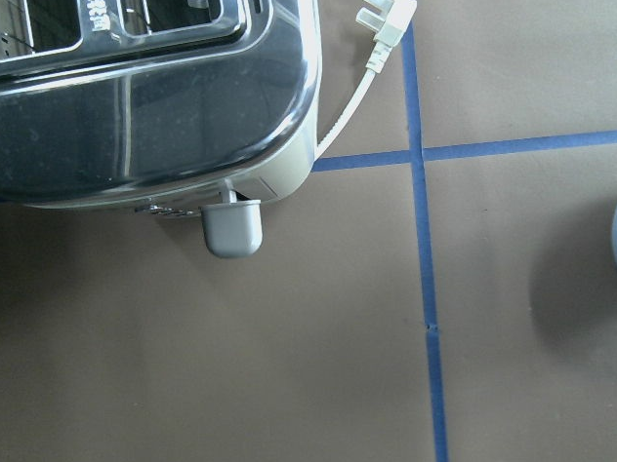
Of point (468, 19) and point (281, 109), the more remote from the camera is point (468, 19).
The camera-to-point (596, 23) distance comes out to 345 mm.
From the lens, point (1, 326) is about 357 mm away.
